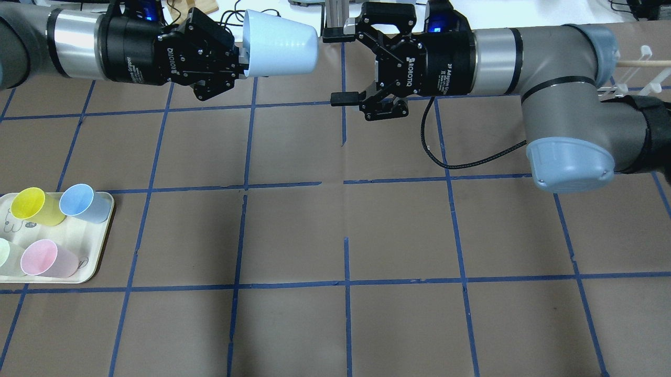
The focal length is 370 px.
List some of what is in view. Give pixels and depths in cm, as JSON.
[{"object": "cream plastic tray", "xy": [83, 230], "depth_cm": 86.7}, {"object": "pale green plastic cup", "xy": [12, 266], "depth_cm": 77.5}, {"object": "pink plastic cup", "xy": [40, 257], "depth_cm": 80.1}]
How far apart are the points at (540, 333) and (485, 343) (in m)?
0.114
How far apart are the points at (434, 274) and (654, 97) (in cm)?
50.9
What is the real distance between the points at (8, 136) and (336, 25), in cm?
106.4
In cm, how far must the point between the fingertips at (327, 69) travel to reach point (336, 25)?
5.8
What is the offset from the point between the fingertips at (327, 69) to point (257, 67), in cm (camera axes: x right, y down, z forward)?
-8.1, 0.9, -3.3
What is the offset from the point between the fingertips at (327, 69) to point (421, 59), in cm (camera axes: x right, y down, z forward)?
10.8, 0.3, -4.4
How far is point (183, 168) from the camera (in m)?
0.927
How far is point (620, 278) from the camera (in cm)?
76.4
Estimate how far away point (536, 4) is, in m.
1.201
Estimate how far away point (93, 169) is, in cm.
93.9
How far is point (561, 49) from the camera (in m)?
0.396
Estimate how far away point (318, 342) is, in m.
0.741
